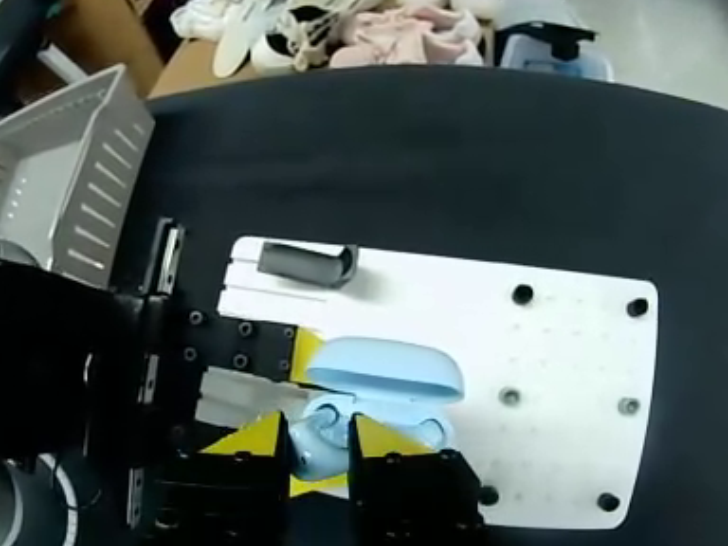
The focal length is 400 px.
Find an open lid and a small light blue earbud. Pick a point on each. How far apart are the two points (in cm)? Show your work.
Open lid: at (385, 368), depth ≈ 10.9 cm
Small light blue earbud: at (321, 454), depth ≈ 10.0 cm
Offset across the image ≈ 2.9 cm
Depth offset = 10.9 − 10.0 = 0.9 cm
Straight-line distance = √(offset across the image² + depth offset²) = √(2.9² + 0.9²) = 3.0 cm
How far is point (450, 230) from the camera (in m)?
0.254
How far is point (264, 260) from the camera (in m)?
0.250
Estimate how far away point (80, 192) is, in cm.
28.9
